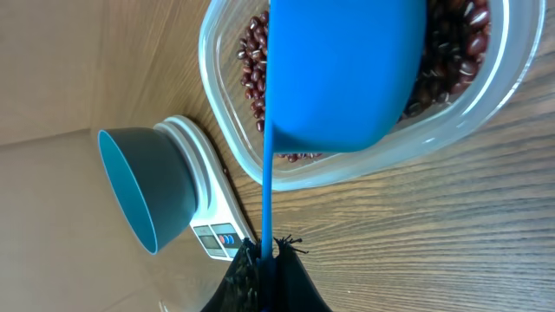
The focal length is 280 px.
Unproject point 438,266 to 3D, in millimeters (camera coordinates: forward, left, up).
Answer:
(189, -111, -76)

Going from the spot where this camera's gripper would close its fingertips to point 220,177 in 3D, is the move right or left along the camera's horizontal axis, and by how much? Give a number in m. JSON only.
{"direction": "left", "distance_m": 0.066}

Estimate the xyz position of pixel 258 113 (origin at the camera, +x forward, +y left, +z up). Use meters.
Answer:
(0.193, 0.011, 0.028)

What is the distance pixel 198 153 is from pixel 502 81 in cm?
30.8

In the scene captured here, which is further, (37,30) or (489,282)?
(37,30)

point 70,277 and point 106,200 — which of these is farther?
point 106,200

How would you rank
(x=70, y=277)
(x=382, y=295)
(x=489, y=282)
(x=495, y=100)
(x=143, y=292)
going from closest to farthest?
1. (x=495, y=100)
2. (x=489, y=282)
3. (x=382, y=295)
4. (x=70, y=277)
5. (x=143, y=292)

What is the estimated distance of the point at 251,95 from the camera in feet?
0.634

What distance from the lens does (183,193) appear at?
327 mm

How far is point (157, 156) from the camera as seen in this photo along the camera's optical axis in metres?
0.313

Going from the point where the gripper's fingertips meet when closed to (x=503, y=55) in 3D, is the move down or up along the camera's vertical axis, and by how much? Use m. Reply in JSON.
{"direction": "up", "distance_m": 0.062}

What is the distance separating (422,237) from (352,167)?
0.107 meters

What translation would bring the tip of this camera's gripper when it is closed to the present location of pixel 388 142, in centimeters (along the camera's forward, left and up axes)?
(1.9, -4.6, 4.0)

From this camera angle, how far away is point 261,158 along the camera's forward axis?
187 mm

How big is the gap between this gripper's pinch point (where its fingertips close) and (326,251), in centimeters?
18.9

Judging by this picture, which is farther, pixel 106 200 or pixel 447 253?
pixel 106 200

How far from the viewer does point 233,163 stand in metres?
0.341

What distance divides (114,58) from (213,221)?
400 mm

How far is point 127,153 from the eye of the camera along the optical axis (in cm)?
29.2

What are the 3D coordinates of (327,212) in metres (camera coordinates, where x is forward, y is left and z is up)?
(0.251, -0.047, -0.052)

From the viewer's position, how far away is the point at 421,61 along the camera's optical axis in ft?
0.385

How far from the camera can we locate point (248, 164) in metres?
0.184

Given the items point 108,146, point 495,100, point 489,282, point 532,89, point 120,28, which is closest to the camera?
point 495,100

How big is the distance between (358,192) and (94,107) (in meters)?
0.877

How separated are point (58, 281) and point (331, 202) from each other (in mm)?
1033

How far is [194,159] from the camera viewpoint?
33.8 centimetres

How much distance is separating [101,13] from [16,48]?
172mm
